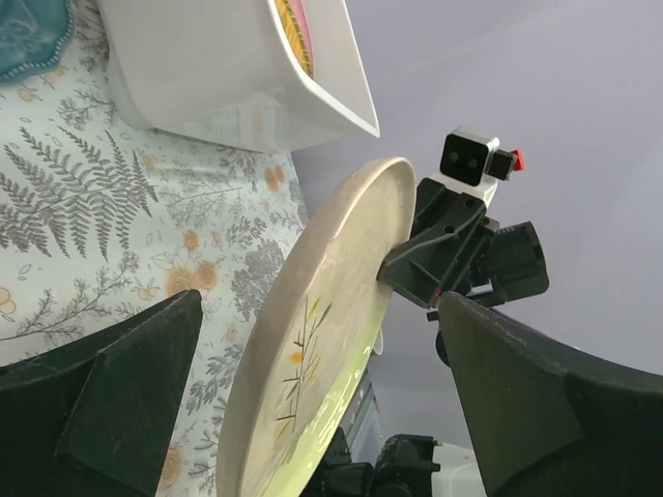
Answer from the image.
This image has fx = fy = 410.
| the teal scalloped plate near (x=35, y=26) separation from fingertips | 282 mm |
